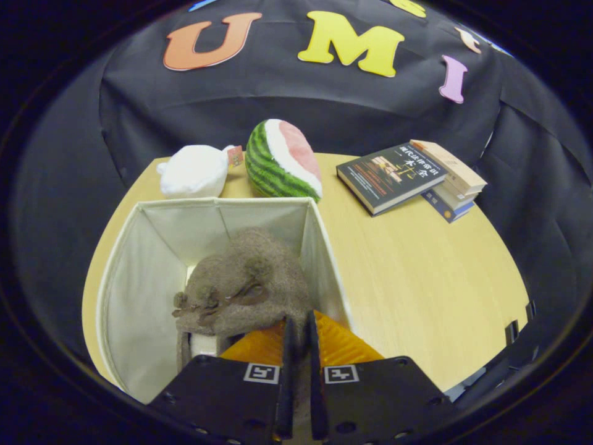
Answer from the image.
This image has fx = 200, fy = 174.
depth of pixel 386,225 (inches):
16.1
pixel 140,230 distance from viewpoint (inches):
6.7
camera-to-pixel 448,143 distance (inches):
26.1
